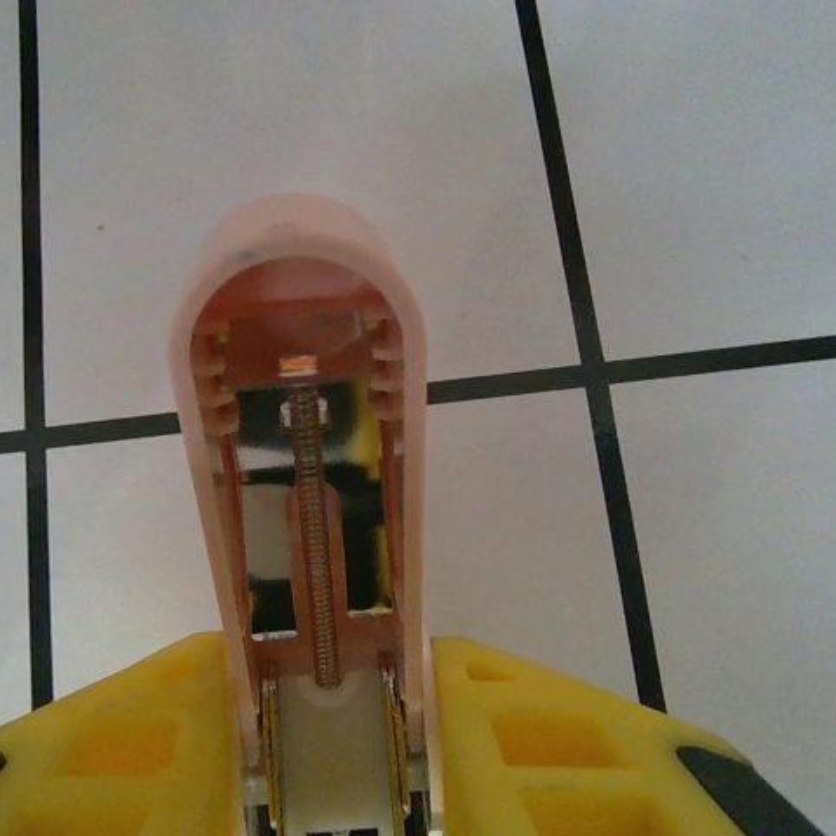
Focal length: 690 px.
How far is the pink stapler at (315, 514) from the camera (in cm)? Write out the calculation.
Real size ≈ 2.3 cm
Opposite edges: (202, 519), (423, 511)
Size in the image = √((423 - 202)² + (519 - 511)²) = 221 px
Depth = focal length · real size / size in the image = 690 · 2.3 / 221 = 7.2 cm
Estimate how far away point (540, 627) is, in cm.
11.1
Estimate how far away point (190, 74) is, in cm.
13.6
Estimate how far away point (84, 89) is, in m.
0.14
